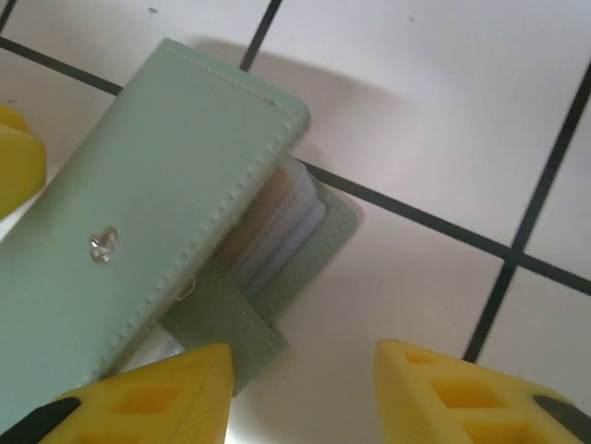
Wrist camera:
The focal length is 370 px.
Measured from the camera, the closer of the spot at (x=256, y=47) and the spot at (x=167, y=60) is the spot at (x=167, y=60).
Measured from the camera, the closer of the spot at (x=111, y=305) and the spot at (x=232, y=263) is the spot at (x=111, y=305).
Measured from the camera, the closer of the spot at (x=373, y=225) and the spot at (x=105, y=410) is the spot at (x=105, y=410).
